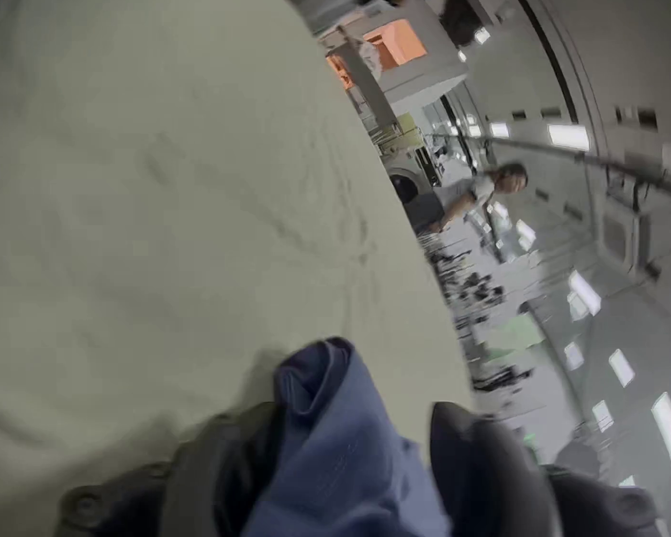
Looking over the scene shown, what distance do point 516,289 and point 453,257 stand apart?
2370 mm

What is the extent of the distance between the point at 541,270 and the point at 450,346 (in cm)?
760.0

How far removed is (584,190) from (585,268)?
2.38 metres

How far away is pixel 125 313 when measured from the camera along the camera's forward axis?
2.92 inches

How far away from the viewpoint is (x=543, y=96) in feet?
16.39

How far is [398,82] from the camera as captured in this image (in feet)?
18.22

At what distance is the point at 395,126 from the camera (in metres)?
1.91

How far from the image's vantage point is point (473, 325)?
5.12 metres

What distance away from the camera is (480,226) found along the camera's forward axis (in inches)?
314.17

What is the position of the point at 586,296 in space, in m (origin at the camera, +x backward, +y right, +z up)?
(-4.119, 5.358, -0.504)

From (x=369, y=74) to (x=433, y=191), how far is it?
3.432 feet

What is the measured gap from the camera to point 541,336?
4531mm

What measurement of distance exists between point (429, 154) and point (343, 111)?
1574 mm

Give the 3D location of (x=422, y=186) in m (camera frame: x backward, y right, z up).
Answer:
(-2.080, 0.700, 0.684)

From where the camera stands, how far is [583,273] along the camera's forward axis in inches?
231.42

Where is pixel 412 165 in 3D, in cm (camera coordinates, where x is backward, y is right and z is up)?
(-202.2, 60.2, 83.1)

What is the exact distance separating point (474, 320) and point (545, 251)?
3.76 m

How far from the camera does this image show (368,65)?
5.692 feet
